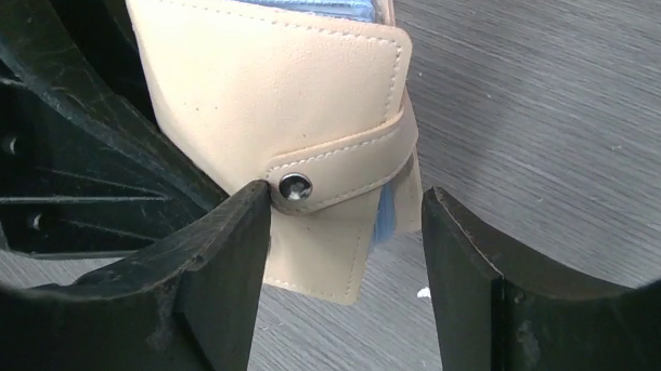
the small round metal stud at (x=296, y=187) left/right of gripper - left
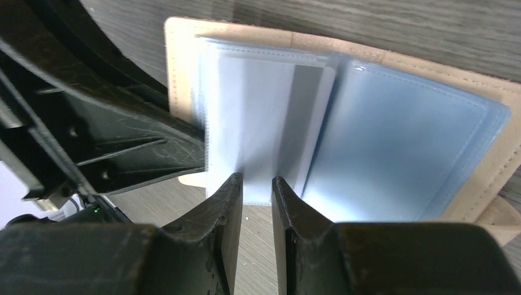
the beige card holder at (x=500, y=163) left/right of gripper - right
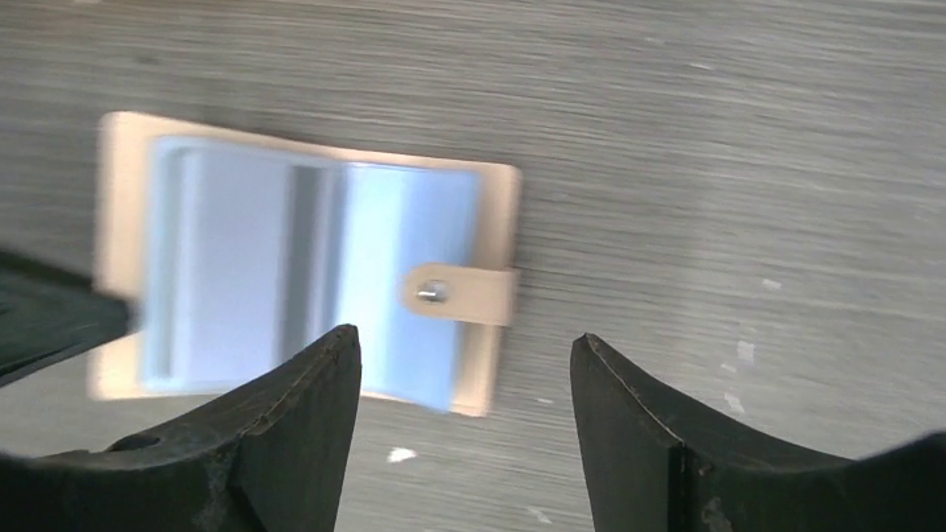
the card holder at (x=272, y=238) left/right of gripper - left
